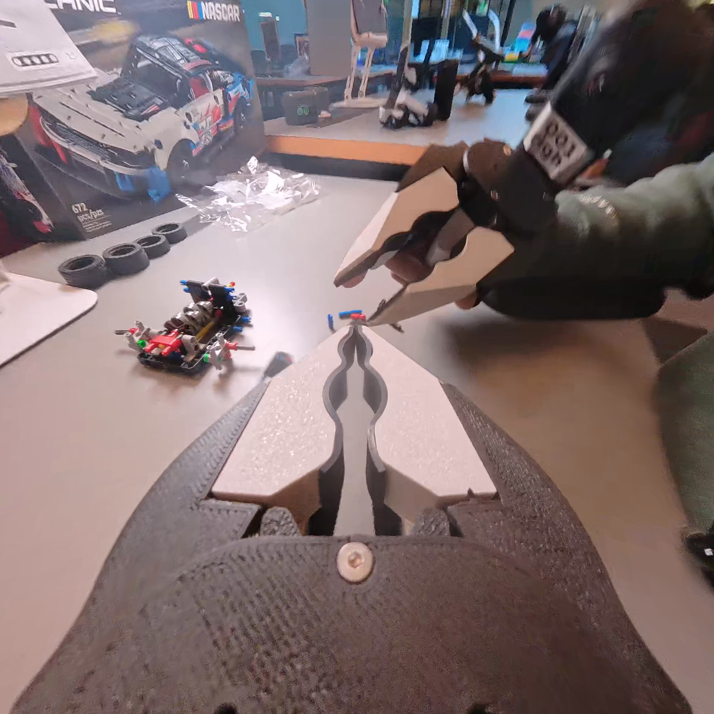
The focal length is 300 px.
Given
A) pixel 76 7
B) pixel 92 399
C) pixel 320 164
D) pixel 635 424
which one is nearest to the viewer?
pixel 635 424

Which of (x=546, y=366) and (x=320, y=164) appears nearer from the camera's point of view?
(x=546, y=366)

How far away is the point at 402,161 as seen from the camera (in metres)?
0.578

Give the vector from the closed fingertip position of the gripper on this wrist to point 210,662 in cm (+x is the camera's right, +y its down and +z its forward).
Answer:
(-2.0, 5.5, -11.3)

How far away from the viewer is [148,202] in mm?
484

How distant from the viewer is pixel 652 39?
12.2cm

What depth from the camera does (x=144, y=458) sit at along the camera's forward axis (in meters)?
0.200

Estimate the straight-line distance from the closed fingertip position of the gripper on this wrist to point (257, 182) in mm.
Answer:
494

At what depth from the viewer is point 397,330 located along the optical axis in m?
0.288

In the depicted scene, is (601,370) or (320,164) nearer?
(601,370)

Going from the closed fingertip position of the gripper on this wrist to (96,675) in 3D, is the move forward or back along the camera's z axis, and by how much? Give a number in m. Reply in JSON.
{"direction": "back", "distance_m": 0.114}

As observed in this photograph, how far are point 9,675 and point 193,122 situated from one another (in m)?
0.646

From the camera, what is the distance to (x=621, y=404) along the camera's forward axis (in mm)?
223

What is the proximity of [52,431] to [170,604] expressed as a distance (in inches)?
10.11

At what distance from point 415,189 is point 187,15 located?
0.547 meters

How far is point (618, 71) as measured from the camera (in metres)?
0.136

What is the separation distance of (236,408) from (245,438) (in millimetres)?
13

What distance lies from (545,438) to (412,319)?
15.2 centimetres

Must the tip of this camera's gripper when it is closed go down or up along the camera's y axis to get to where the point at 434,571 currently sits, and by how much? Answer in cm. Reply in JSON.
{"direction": "down", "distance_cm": 4.9}

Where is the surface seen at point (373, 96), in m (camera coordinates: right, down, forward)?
(0.064, -1.030, 1.182)

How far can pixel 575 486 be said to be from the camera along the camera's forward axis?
0.598 feet

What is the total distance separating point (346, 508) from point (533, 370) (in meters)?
0.186

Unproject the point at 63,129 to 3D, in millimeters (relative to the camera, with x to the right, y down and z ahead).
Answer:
(-369, -285, 376)

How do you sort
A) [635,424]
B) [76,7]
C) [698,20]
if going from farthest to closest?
[76,7]
[635,424]
[698,20]

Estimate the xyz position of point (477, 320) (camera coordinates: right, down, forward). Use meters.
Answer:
(0.119, -0.036, 0.296)

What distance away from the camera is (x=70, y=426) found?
0.717ft

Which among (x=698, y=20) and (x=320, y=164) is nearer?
(x=698, y=20)
